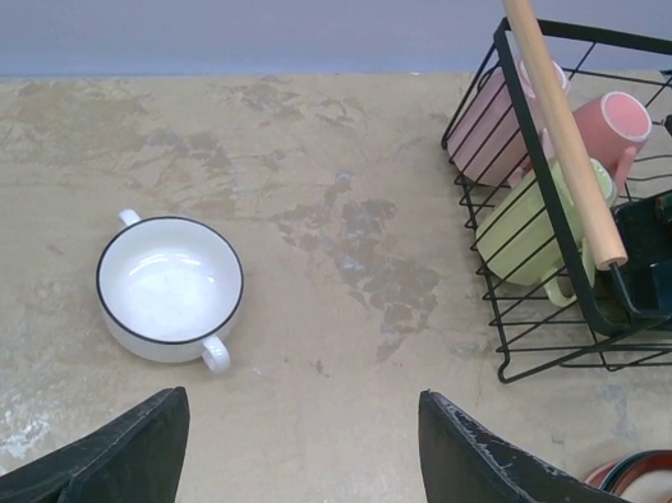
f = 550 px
**As the camera sees it, on which side, left or right, is the white mug at (170,284) free to be touched without a sideways swipe also catching the pale pink mug at (488,121)?**
left

**If this photo were printed on thin paper and viewed from the back against a light, which side would the white mug at (170,284) be on, right or left?**
right

**Pushed sideways the long way to the frame's border, which border does the pale pink mug at (488,121) hit, right or left?**
left

